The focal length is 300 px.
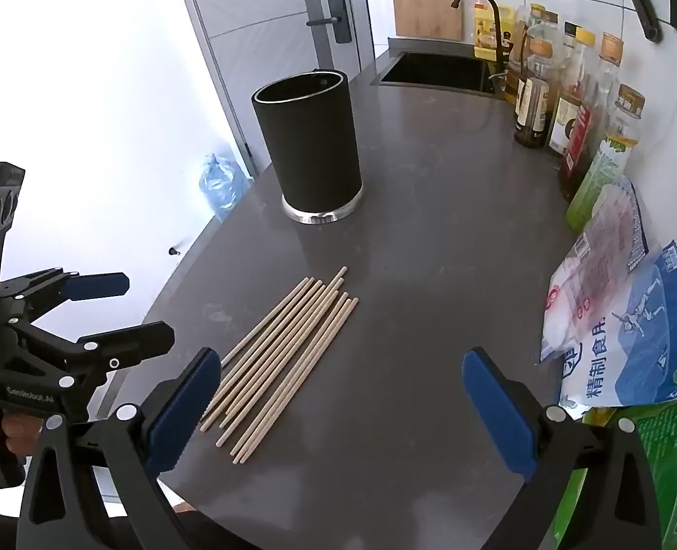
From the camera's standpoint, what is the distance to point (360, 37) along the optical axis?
94.5 centimetres

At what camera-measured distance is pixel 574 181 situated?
1.005 ft

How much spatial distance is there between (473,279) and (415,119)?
1.232 ft

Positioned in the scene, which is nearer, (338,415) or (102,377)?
(102,377)

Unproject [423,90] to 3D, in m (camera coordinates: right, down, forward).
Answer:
(0.206, -0.445, 0.598)

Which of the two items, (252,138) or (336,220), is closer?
(336,220)

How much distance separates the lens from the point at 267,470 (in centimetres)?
21.3

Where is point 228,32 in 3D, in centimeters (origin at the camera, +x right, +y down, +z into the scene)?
(-55.4, -121.0, 104.5)

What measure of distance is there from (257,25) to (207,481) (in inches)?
62.84

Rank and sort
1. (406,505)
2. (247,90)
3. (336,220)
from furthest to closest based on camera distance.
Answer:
(247,90) → (336,220) → (406,505)

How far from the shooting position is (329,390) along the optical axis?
0.252 meters

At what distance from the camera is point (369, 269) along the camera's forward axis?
1.050 ft

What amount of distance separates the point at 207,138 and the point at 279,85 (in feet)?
4.841

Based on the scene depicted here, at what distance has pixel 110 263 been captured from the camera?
1123 millimetres

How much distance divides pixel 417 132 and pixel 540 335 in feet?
1.312

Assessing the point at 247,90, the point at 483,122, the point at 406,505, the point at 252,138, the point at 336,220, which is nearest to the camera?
the point at 406,505

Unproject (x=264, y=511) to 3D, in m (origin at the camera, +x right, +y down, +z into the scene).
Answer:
(-0.064, 0.204, 0.190)

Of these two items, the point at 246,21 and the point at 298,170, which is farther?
the point at 246,21

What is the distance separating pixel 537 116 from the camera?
0.364m

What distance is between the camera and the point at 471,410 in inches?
8.61

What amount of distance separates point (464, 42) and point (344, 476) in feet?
4.200

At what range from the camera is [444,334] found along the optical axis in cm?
26.4

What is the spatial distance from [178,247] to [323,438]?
1607 mm
